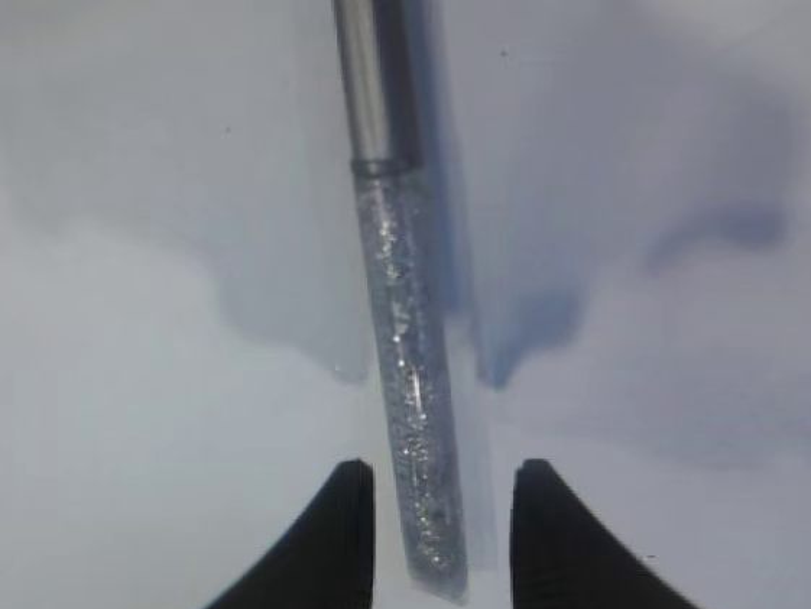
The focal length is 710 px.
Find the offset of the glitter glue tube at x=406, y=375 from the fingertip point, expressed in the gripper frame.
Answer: left by 0.7 centimeters; up by 1.2 centimeters; forward by 2.8 centimeters
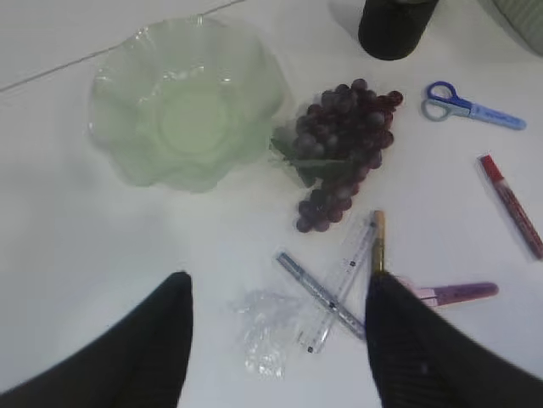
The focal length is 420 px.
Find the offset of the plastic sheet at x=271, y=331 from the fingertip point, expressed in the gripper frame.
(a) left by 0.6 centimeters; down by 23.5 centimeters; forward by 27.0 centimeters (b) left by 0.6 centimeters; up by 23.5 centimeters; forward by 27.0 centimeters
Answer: a
